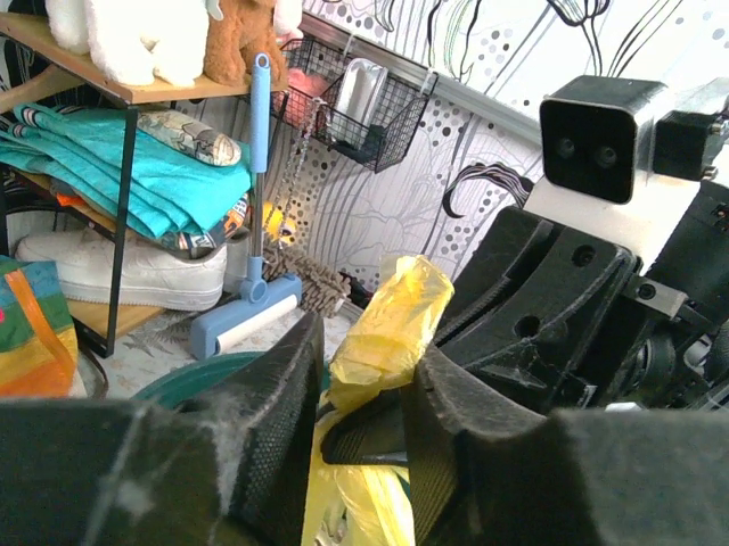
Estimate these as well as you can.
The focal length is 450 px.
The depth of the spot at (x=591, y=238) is 16.4 cm.
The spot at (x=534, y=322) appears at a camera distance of 15.6 cm.
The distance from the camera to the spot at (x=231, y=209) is 59.9 cm.
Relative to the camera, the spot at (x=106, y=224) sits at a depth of 50.9 cm.
